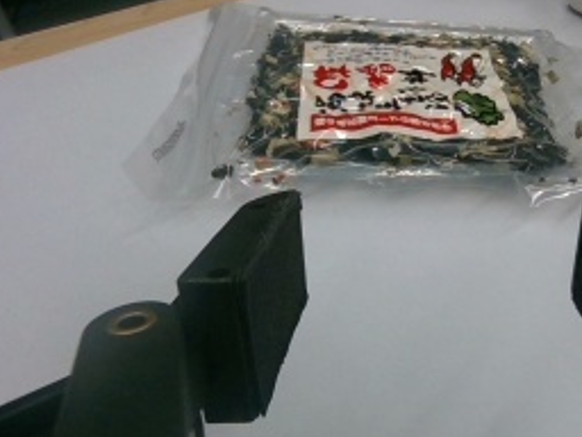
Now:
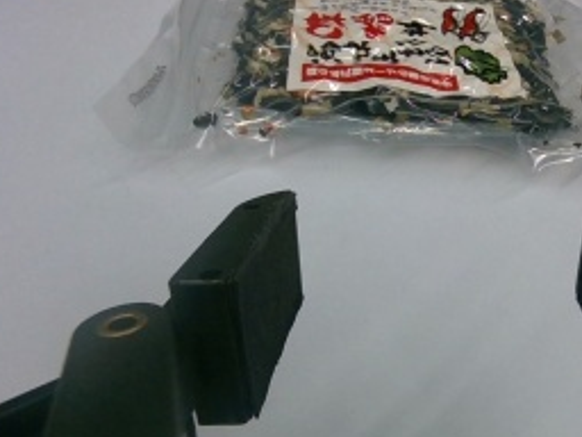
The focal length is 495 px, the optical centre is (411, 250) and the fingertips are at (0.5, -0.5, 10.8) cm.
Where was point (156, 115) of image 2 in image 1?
[177, 168]
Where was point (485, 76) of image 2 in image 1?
[482, 118]
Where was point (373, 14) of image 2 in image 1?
[376, 64]
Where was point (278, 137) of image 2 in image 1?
[289, 184]
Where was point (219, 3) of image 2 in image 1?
[233, 61]
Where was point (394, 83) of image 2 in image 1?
[396, 129]
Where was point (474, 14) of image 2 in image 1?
[471, 60]
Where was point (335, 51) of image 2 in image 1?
[341, 101]
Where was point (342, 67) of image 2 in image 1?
[347, 116]
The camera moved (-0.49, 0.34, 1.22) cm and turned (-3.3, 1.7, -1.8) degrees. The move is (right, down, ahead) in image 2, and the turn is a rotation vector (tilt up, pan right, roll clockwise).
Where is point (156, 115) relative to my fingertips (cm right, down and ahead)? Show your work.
Same point in image 1: (177, 168)
Lens distortion: small
Without the rotation = (177, 168) rotated by (3.3, -1.7, 1.8) degrees = (159, 129)
Parallax in y = 129 - 115 = 14 px
Pixels from centre = 129 - 250 = -121 px
Depth = (focal length × move down - pixels from centre × move ahead) / parallax = (495 × 0.34 - (-121) × 1.22) / 14 = (168.3 - (-147.62)) / 14 = 315.92 / 14 = 22.6 cm
Right of the camera ≈ -11.8 cm
Down from the camera ≈ -6.2 cm
From the fingertips = (right, down, depth) - fingertips = (-11.8, -6.2, 22.6) - (0.5, -0.5, 10.8) = (-12.3, -5.7, 11.8) cm
Between the fingers? no
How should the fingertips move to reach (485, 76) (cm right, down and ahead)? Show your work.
Same point in image 1: (482, 118)
Lens distortion: small
Without the rotation = (482, 118) rotated by (3.3, -1.7, 1.8) degrees = (473, 90)
Parallax in y = 90 - 76 = 14 px
Pixels from centre = 90 - 250 = -160 px
Depth = (focal length × move down - pixels from centre × move ahead) / parallax = (495 × 0.34 - (-160) × 1.22) / 14 = (168.3 - (-195.2)) / 14 = 363.5 / 14 = 26.0 cm
Right of the camera = (x - centre x) × depth / focal length = (485 - 411) × 26.0 / 495 = 3.9 cm
Down from the camera = (y - centre y) × depth / focal length = (76 - 250) × 26.0 / 495 = -9.1 cm
From the fingertips = (right, down, depth) - fingertips = (3.9, -9.1, 26.0) - (0.5, -0.5, 10.8) = (3.4, -8.6, 15.2) cm
Between the fingers? no
